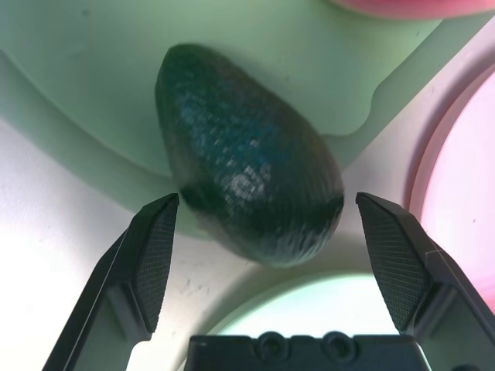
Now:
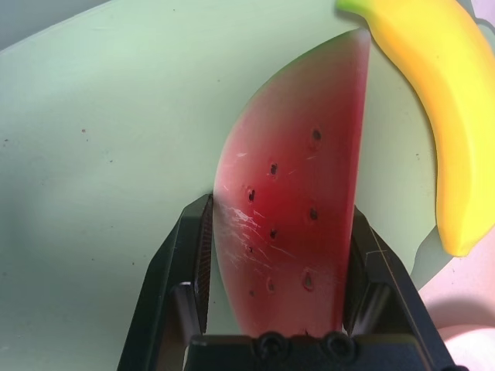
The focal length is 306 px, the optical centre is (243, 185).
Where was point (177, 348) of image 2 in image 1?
on the gripper
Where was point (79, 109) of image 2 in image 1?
out of view
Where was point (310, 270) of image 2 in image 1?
out of view
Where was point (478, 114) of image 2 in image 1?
out of view
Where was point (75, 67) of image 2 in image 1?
out of view
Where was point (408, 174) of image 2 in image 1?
out of view
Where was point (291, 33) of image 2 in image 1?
out of view
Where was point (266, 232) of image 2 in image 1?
out of view
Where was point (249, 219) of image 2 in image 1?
out of view
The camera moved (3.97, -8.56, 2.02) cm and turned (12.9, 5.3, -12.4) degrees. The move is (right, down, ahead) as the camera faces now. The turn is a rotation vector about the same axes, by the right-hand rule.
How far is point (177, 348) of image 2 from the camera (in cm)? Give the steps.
Match in image 1: it moves with the camera, so can't triangulate
Depth ≈ 7.7 cm
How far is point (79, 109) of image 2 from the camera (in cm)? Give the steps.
Match in image 1: out of view, so can't triangulate
Depth ≈ 11.7 cm
